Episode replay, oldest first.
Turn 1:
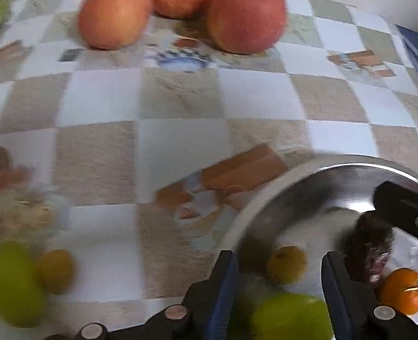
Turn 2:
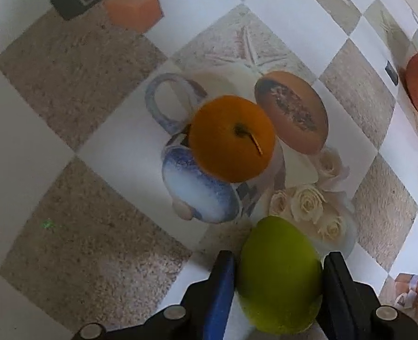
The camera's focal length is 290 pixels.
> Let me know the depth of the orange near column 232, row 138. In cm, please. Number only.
11.1
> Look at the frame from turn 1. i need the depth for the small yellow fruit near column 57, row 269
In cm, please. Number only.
14.5
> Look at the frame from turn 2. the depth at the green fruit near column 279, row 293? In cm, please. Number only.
10.1
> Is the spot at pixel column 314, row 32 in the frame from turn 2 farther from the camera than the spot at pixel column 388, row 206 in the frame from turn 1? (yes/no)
yes
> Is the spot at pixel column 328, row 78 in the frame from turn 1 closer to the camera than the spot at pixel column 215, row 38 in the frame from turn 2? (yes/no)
no
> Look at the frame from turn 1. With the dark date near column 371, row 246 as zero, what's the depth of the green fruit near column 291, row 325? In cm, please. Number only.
-3.5
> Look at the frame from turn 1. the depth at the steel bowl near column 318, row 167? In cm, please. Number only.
17.8
